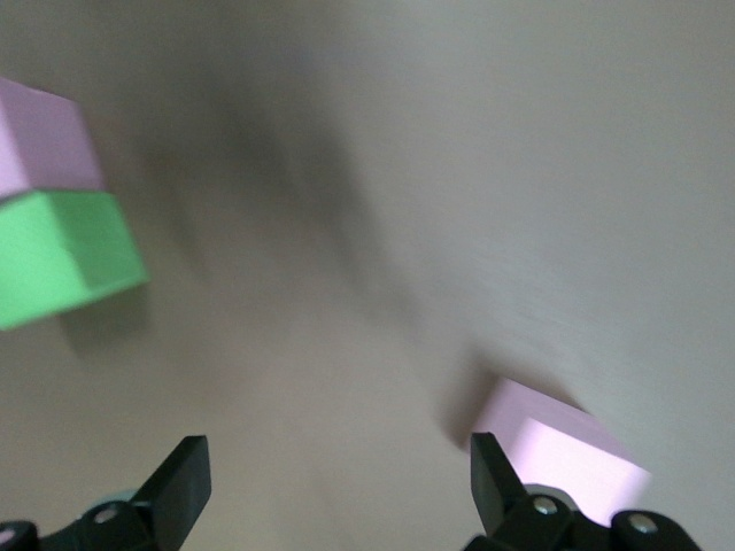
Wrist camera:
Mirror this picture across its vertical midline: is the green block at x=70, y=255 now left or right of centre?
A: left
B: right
B
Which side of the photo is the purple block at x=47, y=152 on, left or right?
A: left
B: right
A
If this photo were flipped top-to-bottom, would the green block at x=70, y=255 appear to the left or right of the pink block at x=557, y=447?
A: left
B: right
A
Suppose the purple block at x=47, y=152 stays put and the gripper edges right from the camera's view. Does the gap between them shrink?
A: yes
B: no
B
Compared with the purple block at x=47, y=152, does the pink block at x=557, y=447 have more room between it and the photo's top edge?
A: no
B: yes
B
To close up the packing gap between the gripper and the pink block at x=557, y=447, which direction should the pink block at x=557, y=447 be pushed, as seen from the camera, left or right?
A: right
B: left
B
